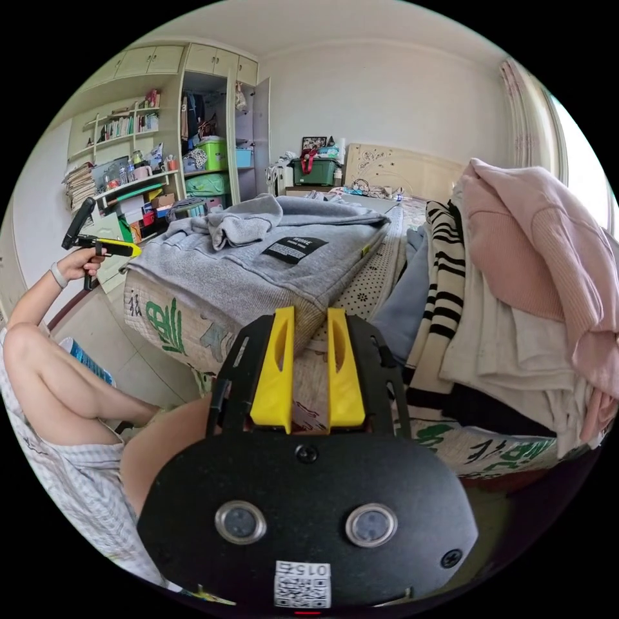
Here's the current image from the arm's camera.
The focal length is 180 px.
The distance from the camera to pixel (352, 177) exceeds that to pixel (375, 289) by 170.5 centimetres.
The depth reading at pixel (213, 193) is 195.3 centimetres.
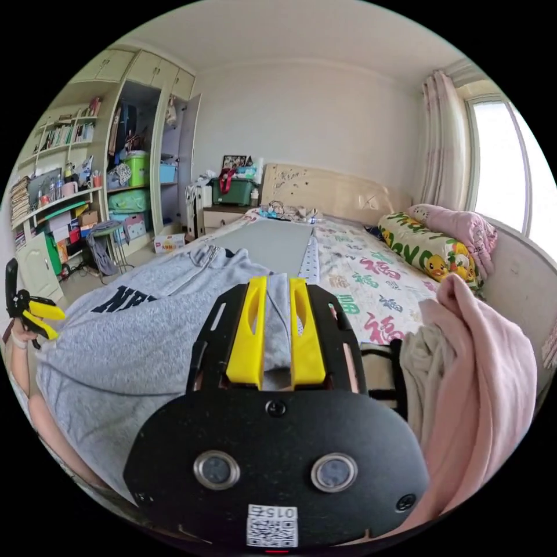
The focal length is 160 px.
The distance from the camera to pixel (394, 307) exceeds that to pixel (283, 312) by 11.0 centimetres.
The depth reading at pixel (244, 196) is 185.2 centimetres.
